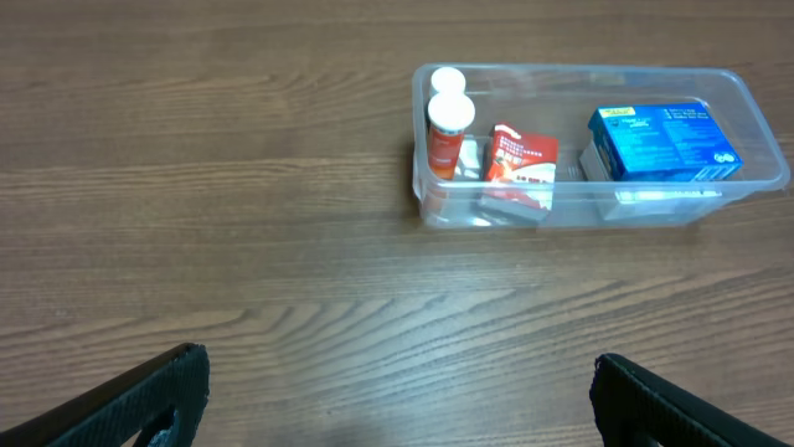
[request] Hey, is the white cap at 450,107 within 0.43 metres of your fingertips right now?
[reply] Yes.
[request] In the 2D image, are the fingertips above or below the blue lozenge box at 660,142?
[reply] Below.
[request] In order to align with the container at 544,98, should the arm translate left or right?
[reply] right
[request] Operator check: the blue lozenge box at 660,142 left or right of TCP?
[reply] right
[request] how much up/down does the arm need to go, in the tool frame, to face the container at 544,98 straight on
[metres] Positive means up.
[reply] 0.007
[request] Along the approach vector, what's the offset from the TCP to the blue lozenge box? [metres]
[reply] 0.307
